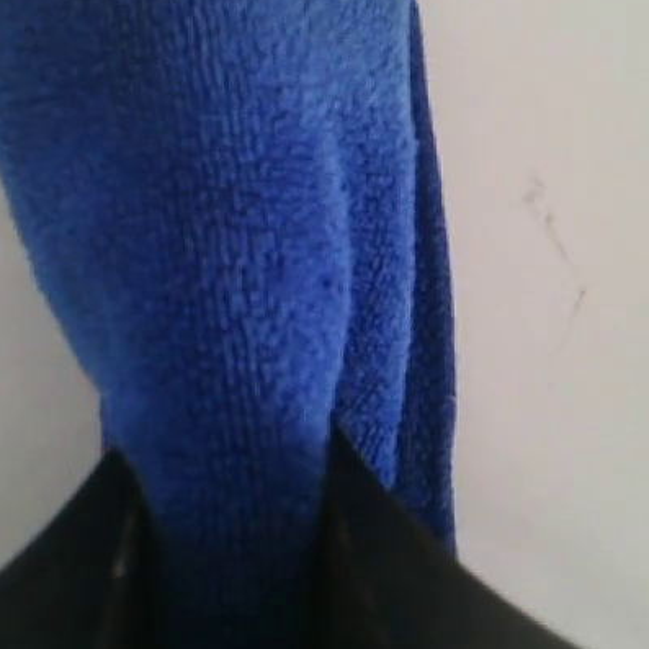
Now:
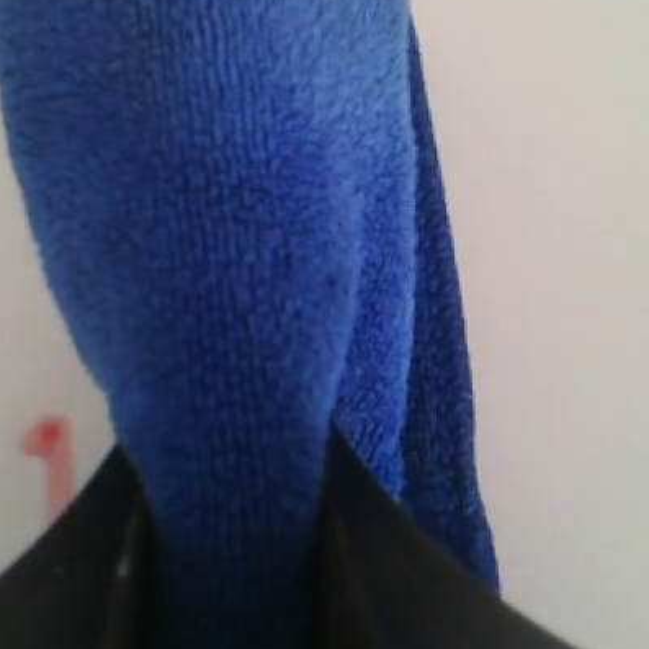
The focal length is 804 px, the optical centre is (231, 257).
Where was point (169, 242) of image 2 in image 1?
moved
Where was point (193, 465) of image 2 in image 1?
moved
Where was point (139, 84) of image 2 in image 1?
moved
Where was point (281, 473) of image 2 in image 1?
moved
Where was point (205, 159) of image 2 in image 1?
moved
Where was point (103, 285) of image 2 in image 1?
moved
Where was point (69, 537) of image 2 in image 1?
on the gripper
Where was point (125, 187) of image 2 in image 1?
moved
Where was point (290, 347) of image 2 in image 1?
moved
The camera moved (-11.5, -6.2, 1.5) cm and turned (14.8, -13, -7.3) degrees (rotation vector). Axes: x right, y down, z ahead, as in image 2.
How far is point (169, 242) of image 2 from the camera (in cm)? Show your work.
Same point in image 1: it moved, so can't triangulate
Depth ≈ 8.8 cm
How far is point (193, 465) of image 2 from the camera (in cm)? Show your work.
Same point in image 1: it moved, so can't triangulate
Depth ≈ 8.8 cm
